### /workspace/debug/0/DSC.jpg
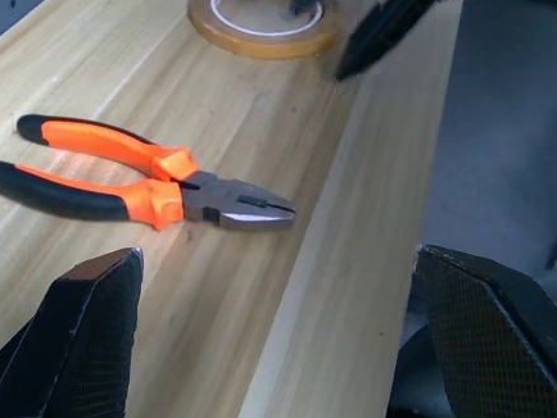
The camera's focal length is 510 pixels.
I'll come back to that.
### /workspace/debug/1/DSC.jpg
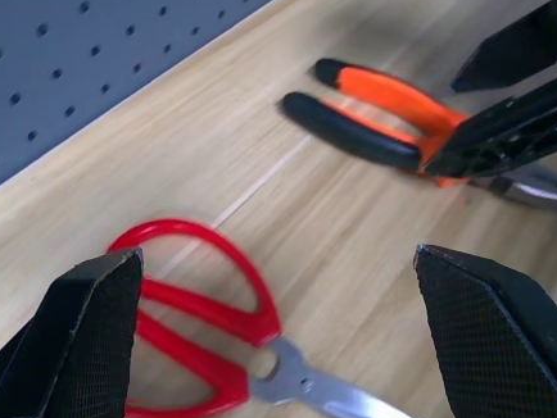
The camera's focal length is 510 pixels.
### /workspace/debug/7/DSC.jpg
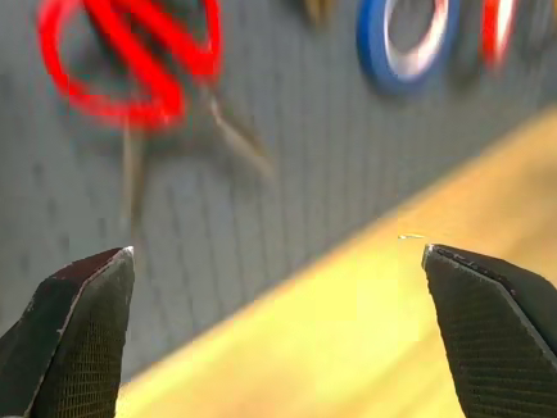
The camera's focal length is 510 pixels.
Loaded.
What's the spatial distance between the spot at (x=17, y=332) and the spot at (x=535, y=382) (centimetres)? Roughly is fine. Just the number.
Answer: 7
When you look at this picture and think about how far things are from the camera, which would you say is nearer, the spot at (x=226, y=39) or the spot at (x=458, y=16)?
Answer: spot at (x=226, y=39)
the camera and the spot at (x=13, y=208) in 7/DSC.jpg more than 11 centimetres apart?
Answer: Yep.
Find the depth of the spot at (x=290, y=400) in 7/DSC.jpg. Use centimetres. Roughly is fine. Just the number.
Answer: 35
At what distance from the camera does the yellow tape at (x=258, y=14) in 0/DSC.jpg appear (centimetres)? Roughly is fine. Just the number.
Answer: 37
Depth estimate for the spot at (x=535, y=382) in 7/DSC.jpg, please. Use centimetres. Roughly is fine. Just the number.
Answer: 7
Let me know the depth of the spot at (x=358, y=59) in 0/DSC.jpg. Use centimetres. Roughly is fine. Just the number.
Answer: 31
